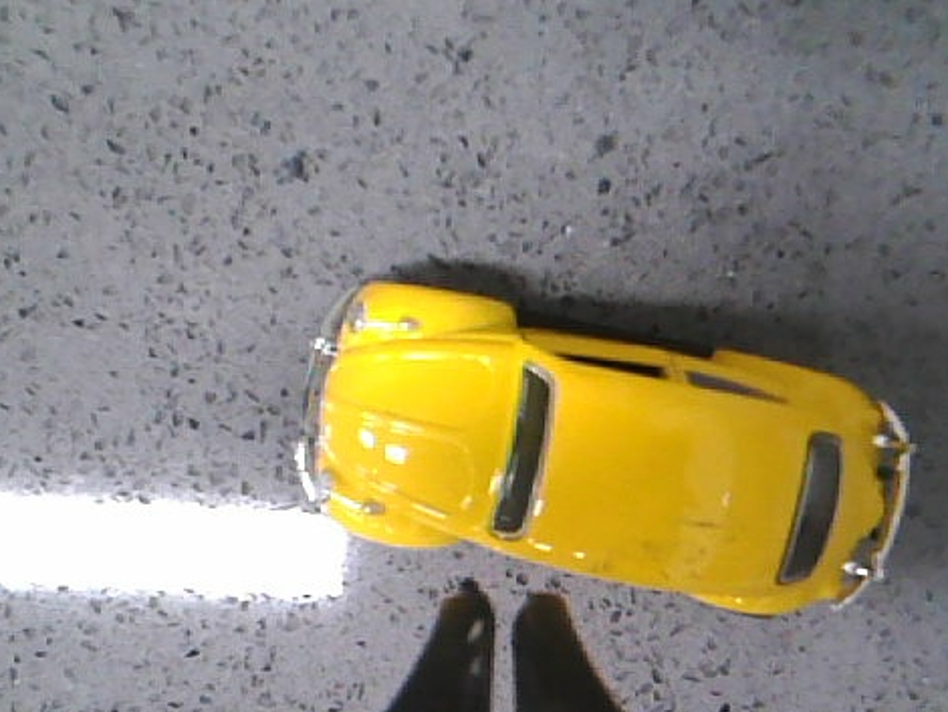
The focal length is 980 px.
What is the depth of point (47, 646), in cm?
20.1
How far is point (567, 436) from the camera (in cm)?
16.7
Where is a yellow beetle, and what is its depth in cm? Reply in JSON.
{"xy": [735, 481], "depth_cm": 16.7}
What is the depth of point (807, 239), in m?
0.20
